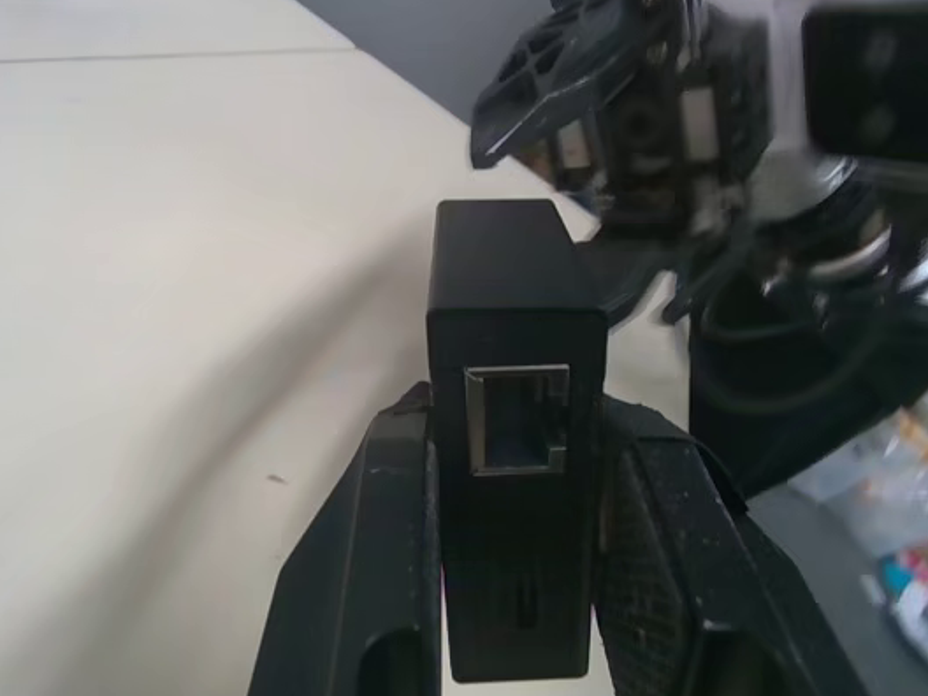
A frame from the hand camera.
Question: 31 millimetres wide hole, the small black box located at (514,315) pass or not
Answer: Yes

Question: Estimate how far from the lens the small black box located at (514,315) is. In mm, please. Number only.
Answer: 77

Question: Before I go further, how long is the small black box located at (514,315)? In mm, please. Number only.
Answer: 72

